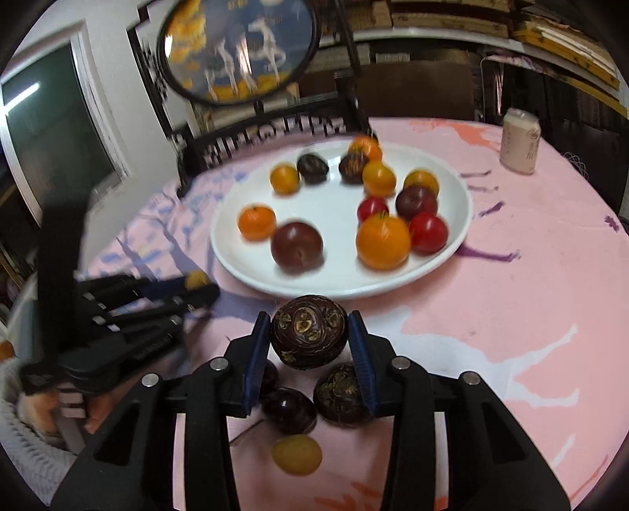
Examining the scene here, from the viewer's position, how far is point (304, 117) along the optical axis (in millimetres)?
409

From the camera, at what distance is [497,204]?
0.671ft

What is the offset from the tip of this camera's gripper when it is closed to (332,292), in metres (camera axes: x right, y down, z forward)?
(0.011, -0.016, 0.011)

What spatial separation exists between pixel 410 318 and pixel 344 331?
0.065 m

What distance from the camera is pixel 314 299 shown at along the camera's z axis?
0.122 m

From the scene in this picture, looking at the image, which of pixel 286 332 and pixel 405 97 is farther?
pixel 405 97

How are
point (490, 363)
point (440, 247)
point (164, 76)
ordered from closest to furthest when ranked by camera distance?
point (490, 363) → point (440, 247) → point (164, 76)

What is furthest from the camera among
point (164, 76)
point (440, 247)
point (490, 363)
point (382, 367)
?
point (164, 76)

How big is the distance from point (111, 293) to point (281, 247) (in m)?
0.147

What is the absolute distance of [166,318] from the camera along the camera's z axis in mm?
129

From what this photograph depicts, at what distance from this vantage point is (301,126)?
1.381 feet

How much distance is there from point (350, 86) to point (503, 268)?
15.69 inches

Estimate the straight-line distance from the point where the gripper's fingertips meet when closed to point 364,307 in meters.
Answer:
0.054

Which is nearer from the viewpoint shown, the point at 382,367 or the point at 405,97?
the point at 382,367

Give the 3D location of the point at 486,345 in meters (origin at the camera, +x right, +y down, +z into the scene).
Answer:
(0.115, 0.058, 0.120)

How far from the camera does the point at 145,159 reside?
3.353 ft

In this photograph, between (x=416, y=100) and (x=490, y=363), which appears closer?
(x=490, y=363)

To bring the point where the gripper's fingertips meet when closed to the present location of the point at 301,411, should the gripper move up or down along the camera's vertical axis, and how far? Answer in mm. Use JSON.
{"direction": "down", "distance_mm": 44}

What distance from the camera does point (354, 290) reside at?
0.448ft

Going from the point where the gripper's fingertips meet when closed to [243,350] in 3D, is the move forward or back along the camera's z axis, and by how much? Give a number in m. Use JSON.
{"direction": "back", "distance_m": 0.042}

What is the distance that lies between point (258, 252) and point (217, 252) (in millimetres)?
43

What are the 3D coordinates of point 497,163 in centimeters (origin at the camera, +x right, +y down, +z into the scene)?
(28.7, -14.4, 27.1)

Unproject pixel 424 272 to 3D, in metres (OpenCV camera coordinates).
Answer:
(0.069, 0.010, 0.136)

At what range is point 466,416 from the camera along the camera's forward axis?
49 mm

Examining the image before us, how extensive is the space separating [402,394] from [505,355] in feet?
0.362

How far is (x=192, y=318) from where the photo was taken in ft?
0.639

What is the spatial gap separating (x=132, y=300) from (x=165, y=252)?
5.68 inches
